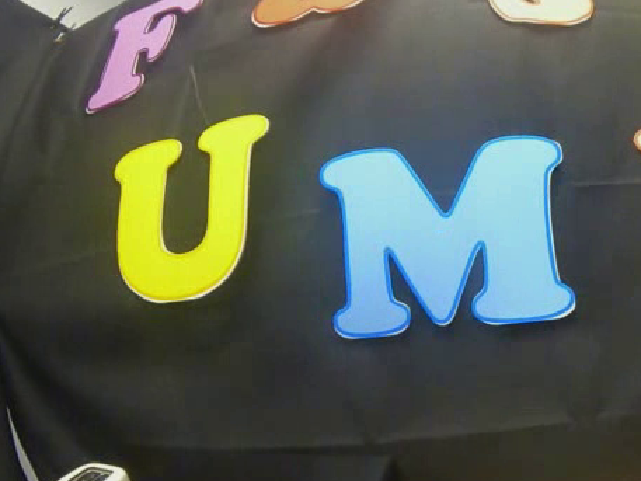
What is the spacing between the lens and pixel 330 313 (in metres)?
0.67

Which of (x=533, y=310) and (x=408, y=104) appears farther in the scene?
(x=408, y=104)

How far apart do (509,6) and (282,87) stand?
1.397 feet

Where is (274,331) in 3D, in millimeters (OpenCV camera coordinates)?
(-78, 154, 700)

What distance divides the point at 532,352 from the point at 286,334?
375mm

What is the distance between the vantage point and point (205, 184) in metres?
0.77

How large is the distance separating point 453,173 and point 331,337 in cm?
32.9

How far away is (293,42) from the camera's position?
77.7 centimetres

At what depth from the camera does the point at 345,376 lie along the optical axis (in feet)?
2.15

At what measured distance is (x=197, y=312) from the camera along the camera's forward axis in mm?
745

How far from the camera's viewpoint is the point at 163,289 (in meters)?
0.76

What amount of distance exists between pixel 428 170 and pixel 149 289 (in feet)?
1.71

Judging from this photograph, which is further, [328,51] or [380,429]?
[328,51]

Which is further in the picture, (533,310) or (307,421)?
(307,421)

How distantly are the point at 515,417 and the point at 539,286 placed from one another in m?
0.22

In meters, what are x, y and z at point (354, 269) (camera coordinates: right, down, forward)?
(0.050, 0.049, 0.667)

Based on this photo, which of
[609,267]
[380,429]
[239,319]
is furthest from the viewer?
[239,319]

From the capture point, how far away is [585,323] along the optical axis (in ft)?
1.79

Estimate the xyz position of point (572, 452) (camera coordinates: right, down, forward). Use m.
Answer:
(0.353, 0.359, 0.519)

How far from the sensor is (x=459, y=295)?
24.04 inches

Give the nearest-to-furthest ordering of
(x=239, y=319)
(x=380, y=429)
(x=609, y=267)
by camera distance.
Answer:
(x=609, y=267) → (x=380, y=429) → (x=239, y=319)

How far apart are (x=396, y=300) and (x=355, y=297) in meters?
0.06

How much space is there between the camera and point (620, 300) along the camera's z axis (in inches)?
20.98
